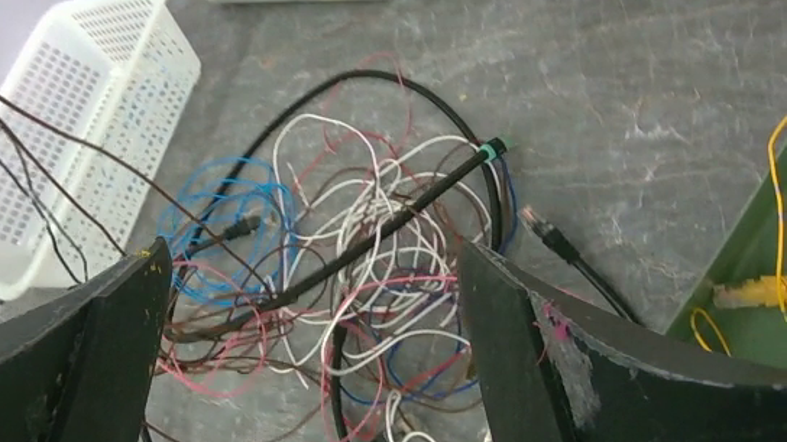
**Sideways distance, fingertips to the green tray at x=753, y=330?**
22.0 centimeters right

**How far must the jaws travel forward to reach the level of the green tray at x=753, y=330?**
4.3 centimeters

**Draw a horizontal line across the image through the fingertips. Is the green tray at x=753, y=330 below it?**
yes

